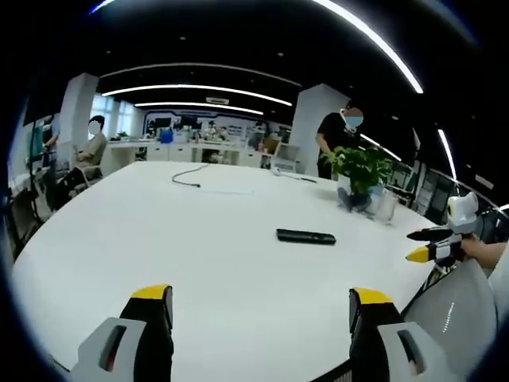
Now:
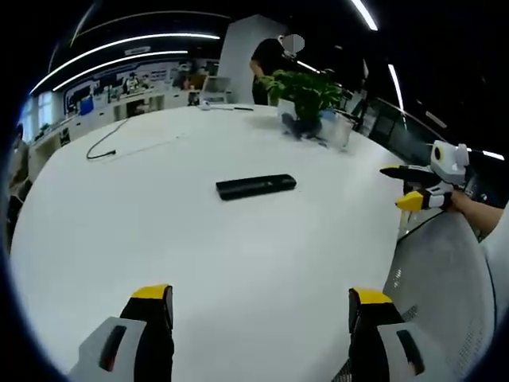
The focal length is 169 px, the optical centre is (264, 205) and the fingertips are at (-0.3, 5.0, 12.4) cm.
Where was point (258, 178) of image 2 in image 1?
[308, 232]
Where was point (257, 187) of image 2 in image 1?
[306, 238]
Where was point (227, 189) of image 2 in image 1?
[284, 234]
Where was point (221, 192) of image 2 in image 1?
[279, 235]
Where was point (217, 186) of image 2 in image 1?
[277, 231]
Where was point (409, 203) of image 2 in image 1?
[416, 256]
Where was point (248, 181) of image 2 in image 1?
[300, 233]
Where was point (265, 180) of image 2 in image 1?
[313, 234]
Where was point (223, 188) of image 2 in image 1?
[281, 232]
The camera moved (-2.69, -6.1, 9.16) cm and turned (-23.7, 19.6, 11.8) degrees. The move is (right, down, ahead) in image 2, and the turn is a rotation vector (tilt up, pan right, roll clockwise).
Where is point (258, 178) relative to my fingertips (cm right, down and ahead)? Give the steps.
In image 1: (308, 232)
Lens distortion: too large to triangulate
Depth by eye ≈ 30.7 cm
Right of the camera = (x - centre x) · depth / focal length = (258 - 264) · 30.7 / 169 = -1.1 cm
Down from the camera = (y - centre y) · depth / focal length = (178 - 205) · 30.7 / 169 = -4.9 cm
From the fingertips = (right, down, depth) - fingertips = (-1.1, -4.9, 30.7) - (-0.3, 5.0, 12.4) = (-0.8, -9.9, 18.3) cm
Between the fingers? no
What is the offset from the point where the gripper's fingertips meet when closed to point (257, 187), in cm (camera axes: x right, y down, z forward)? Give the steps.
In image 1: (306, 238)
Lens distortion: small
With the camera's turn undone = (306, 238) rotated by (23.7, -19.6, -11.8) degrees = (245, 164)
Shift in y = 164 - 187 = -23 px
Pixels from centre = 164 - 205 = -41 px
Depth = (focal length · move down - pixels from centre · move ahead) / shift = (169 · (-6.1) - (-41) · 9.16) / (-23) = (-1030.9 - (-375.56)) / (-23) = -655.34 / (-23) = 28.5 cm
Right of the camera = (x - centre x) · depth / focal length = (257 - 264) · 28.5 / 169 = -1.2 cm
Down from the camera = (y - centre y) · depth / focal length = (187 - 205) · 28.5 / 169 = -3.0 cm
From the fingertips = (right, down, depth) - fingertips = (-1.2, -3.0, 28.5) - (-0.3, 5.0, 12.4) = (-0.9, -8.0, 16.1) cm
Between the fingers? no
